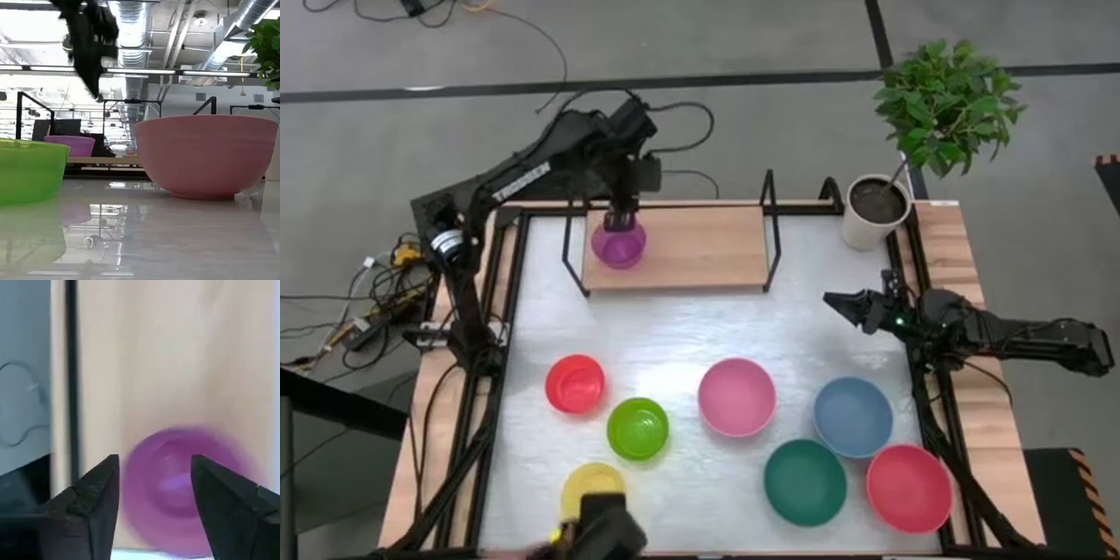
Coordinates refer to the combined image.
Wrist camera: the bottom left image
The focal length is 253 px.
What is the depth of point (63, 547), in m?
0.042
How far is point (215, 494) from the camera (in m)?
0.081
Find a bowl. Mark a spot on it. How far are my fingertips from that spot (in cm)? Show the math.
Where the fingertips would meet: pixel (156, 466), depth ≈ 11.0 cm
Bowl: pixel (181, 477), depth ≈ 25.3 cm
Ahead = object depth - fingertip depth = 25.3 - 11.0 = 14.3 cm
Right of the fingertips ≈ 3.9 cm
Down from the fingertips ≈ 3.7 cm
Total distance = √(ahead² + right² + down²) = √(14.3² + 3.9² + 3.7²) = 15.3 cm
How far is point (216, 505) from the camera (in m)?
0.081
